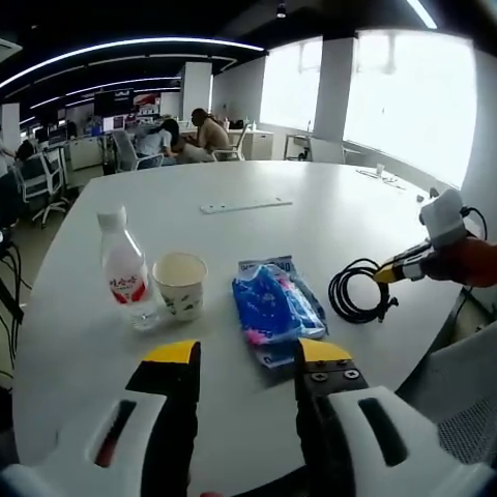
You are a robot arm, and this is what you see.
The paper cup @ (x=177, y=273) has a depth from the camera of 29 centimeters.
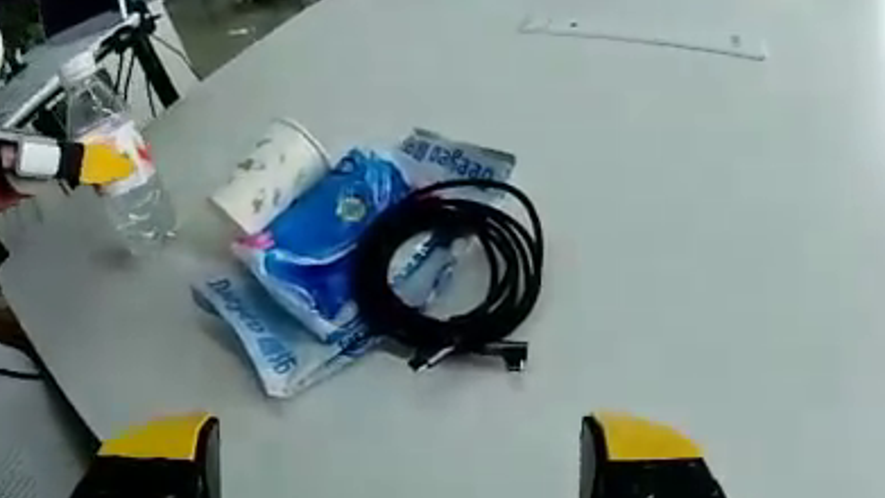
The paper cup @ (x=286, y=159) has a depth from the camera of 33 centimeters.
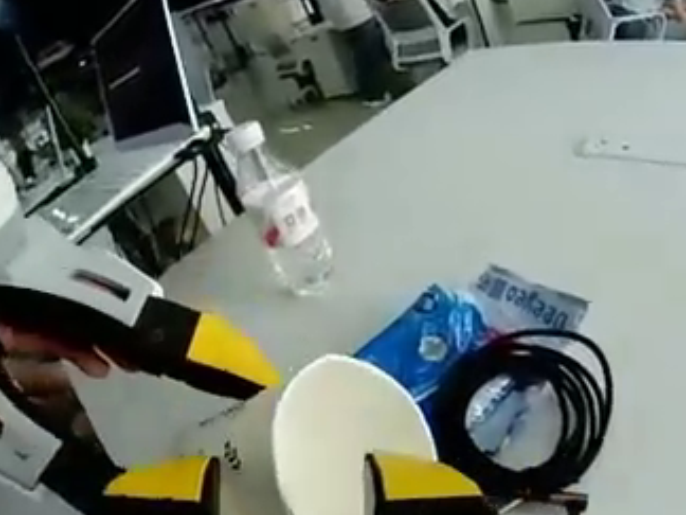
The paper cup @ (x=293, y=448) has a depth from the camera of 11 centimeters.
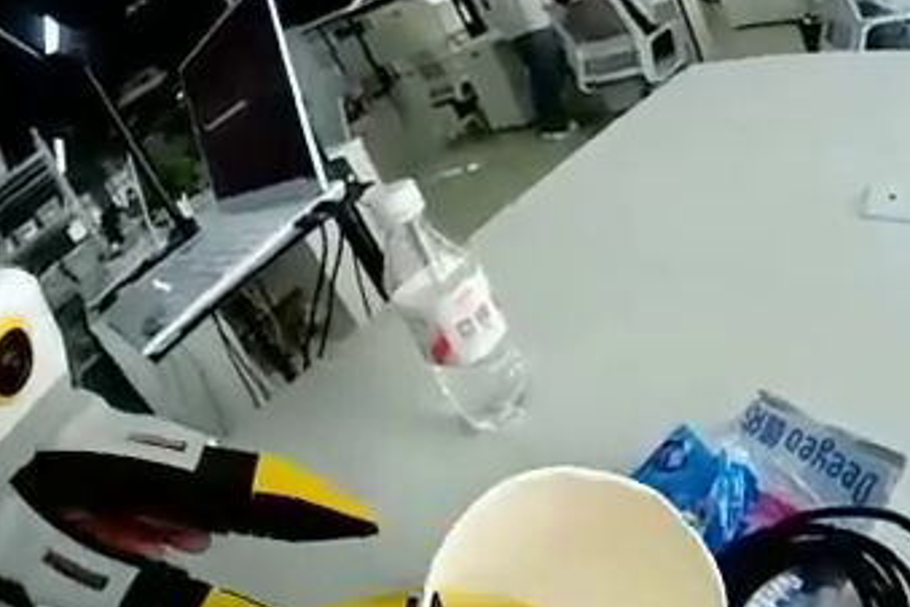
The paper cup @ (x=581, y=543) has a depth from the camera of 12 centimeters.
